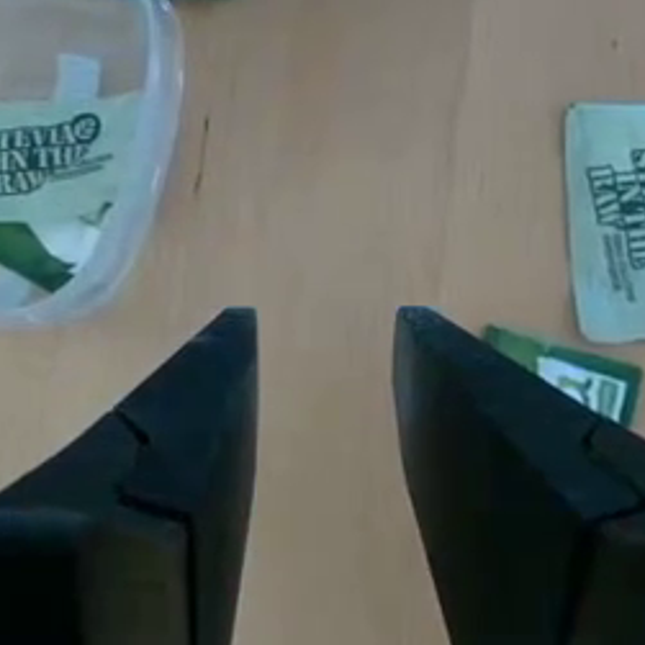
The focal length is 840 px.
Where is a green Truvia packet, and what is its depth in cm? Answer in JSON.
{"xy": [602, 381], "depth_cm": 19.5}
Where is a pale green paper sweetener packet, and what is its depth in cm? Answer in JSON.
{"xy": [636, 178], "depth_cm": 20.7}
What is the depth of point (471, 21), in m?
0.223
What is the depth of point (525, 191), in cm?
21.0
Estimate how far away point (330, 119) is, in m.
0.220
